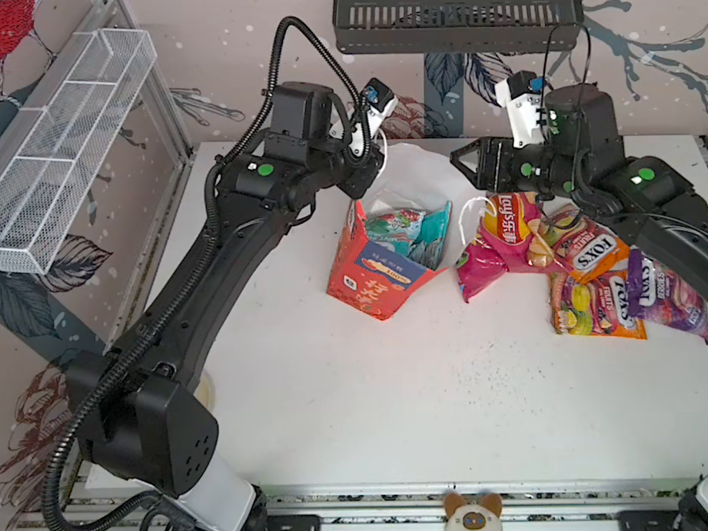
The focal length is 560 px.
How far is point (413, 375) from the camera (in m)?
0.914
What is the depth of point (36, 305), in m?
0.827
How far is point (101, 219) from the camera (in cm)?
98.7
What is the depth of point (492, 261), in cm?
95.7
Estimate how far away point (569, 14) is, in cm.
93.5
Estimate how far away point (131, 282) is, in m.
1.077
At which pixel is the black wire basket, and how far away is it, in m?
(370, 16), 0.951 m
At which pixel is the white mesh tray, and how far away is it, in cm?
(25, 214), 72.6 cm
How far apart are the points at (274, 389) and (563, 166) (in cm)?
58.5
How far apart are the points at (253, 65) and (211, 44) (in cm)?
8.5
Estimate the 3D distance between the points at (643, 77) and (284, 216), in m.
0.885
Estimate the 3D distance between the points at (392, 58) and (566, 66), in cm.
35.6
